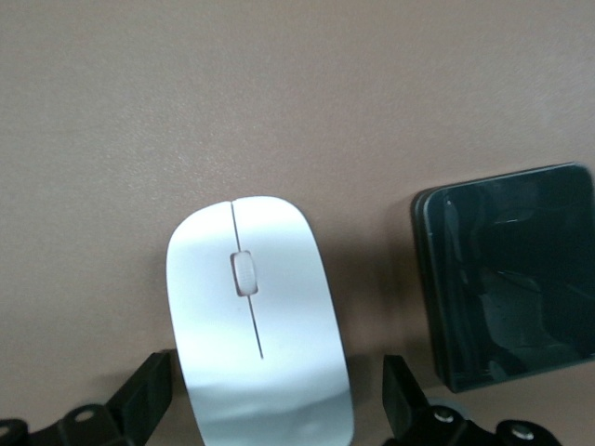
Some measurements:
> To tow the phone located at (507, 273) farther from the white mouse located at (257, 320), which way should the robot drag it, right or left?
right
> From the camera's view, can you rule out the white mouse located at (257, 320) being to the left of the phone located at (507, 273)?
no
